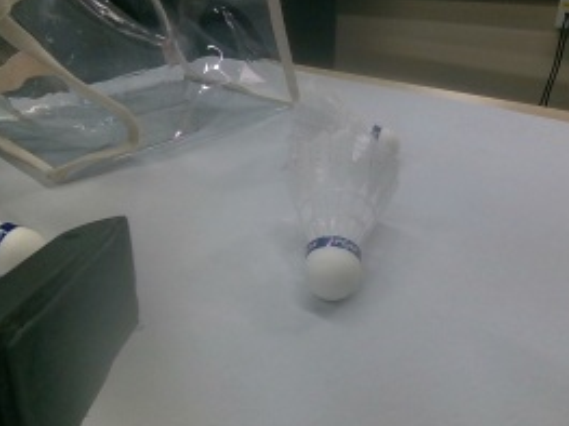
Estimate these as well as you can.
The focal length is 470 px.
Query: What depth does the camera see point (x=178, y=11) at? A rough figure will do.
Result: 16 in.
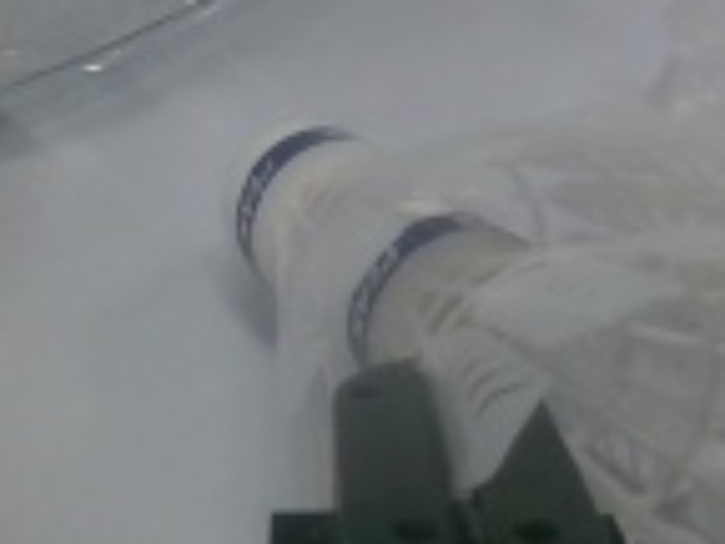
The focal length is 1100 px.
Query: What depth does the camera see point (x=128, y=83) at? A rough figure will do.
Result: 9 in.
